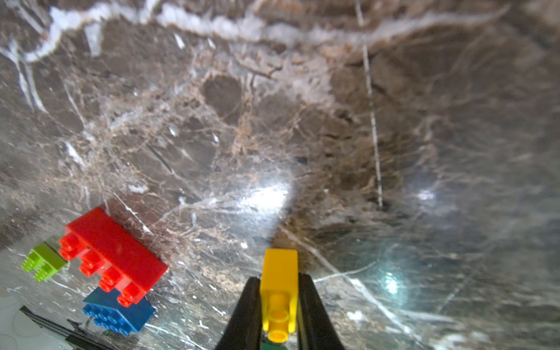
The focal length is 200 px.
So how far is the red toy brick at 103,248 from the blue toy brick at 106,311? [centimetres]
About 9.6 centimeters.
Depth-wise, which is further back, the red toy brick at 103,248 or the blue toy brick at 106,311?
The blue toy brick.
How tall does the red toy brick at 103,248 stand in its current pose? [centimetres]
About 2.4 centimeters.
